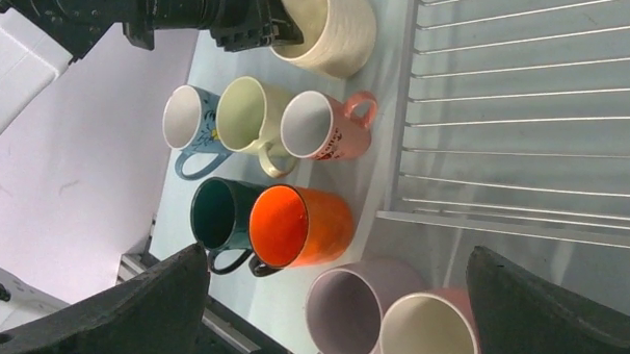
- To lose sight of the rack at 586,131 as quickly as possible by panning, which way should the camera go, right or left?
- Left.
- To get the rack at 586,131 out of the picture by the shortest sideways route, do I slide it left or right?
- Right.
